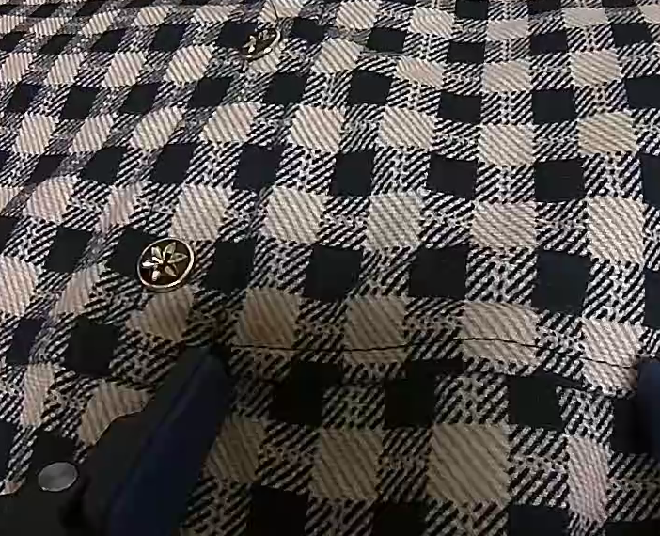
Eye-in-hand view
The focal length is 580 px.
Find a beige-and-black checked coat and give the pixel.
(443, 134)
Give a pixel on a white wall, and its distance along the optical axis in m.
The camera can't see the white wall from here.
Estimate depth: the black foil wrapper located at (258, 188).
There isn't a black foil wrapper in this view.
